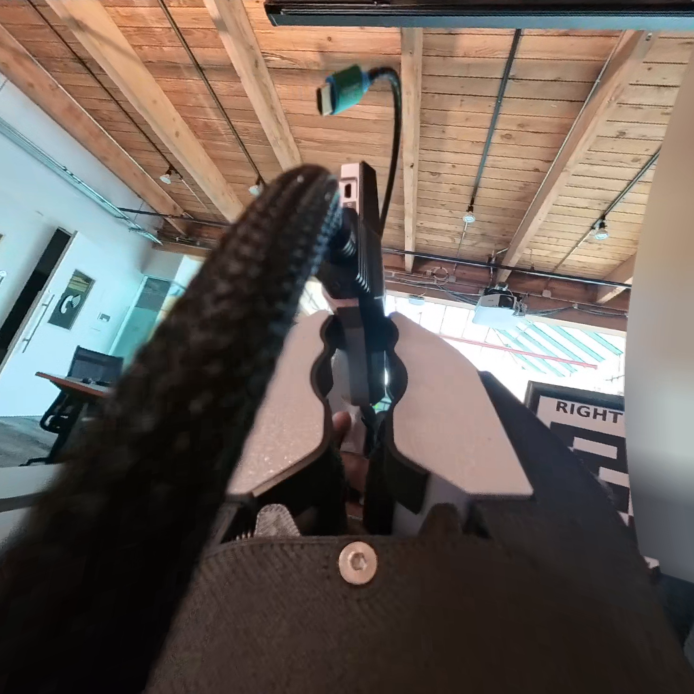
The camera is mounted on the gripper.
depth of the spot at pixel (7, 342)
Measure in feet. Reply in plain English.

I'd say 13.3 feet.

Report the depth value at the wooden ceiling at (456, 126). Measure in feet. Reply in plain English.

Roughly 8.5 feet.

What's the distance from my viewpoint to the switch at (361, 270), in feet? Reply in plain English.

The camera is 0.3 feet from the switch at (361, 270).

Tell me: the loose teal plug at (342, 90) or the spot at pixel (155, 72), which is nearer the camera? Reply in plain English.

I'd say the loose teal plug at (342, 90).

For the spot at pixel (413, 85) and the spot at pixel (163, 78), whose distance to the camera is larger? Reply in plain English.

The spot at pixel (163, 78) is further.

How far from the camera would you say the spot at pixel (544, 21) is, in feet? Reply in plain English.

Depth: 4.9 feet.

From this vantage point, how far off is the spot at pixel (414, 191), in feet? Reply in plain English.

It's roughly 10.2 feet from the lens.

Need depth of the spot at pixel (72, 390) from the camera. Measure in feet. Reply in plain English.

Approximately 7.5 feet.

